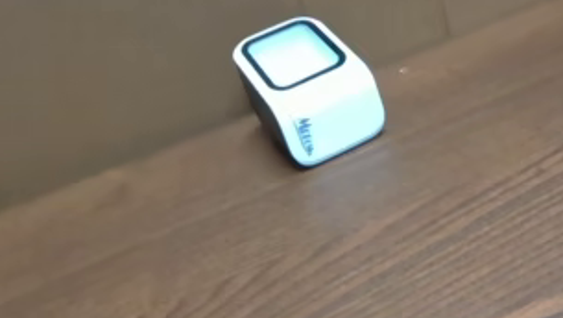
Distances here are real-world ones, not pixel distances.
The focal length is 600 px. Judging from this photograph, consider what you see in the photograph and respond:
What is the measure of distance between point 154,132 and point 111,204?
10.8 centimetres

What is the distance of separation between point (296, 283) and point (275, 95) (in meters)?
0.166

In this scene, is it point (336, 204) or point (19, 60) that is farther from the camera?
point (19, 60)

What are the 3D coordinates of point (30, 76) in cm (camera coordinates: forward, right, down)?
(58.4, -24.4, -8.0)

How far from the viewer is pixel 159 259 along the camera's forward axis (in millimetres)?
452

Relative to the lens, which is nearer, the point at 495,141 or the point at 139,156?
the point at 495,141

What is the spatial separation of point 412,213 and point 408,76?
22.6 centimetres

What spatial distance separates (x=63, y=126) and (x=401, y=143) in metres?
0.343

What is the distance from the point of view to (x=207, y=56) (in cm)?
60.8

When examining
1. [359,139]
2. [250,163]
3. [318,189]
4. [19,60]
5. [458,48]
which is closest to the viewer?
[318,189]

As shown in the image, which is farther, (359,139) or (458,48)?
(458,48)

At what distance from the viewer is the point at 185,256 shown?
0.446 m

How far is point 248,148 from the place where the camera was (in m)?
0.565

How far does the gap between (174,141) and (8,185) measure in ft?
0.587

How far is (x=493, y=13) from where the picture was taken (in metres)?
0.653

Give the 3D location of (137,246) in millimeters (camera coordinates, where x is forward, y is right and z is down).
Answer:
(476, -114, 70)

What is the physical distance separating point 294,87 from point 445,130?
12.8 centimetres

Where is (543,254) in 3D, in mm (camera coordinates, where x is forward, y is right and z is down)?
(338, 149, 54)

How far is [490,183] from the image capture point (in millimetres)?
409

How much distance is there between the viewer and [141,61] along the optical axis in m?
0.598

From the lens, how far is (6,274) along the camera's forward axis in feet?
1.649

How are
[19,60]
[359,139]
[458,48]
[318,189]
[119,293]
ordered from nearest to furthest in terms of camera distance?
[119,293] < [318,189] < [359,139] < [19,60] < [458,48]

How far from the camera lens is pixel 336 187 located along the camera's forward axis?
463mm
